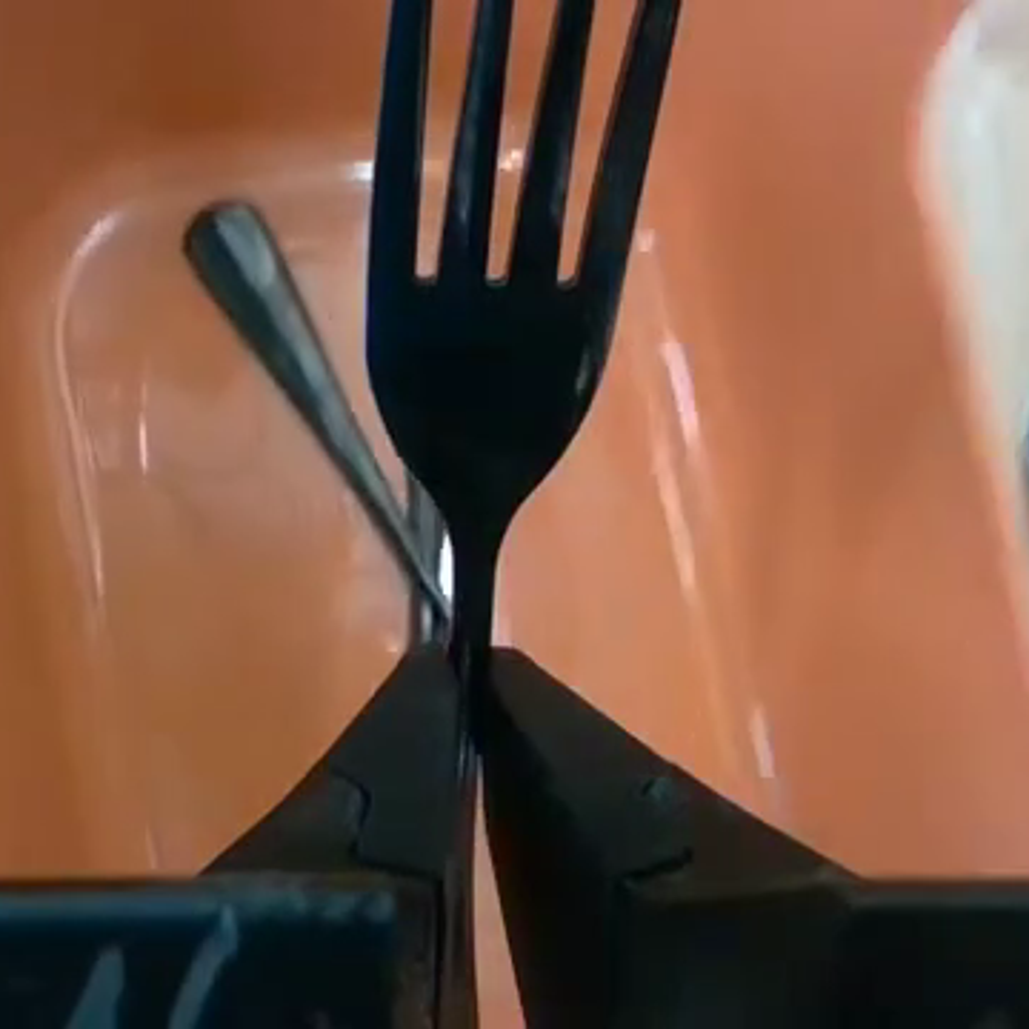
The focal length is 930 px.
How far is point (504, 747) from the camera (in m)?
0.085
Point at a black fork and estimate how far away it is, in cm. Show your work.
Pixel: (484, 347)
Endpoints: (368, 303), (607, 350)
Apparent size = sqrt((607 - 368)**2 + (350 - 303)**2) = 244 px
Actual size ~ 2.4 cm
Distance = focal length * actual size / apparent size = 930 * 2.4 / 244 = 9.1 cm
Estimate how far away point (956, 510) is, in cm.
15.9
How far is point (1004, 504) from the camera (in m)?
0.149
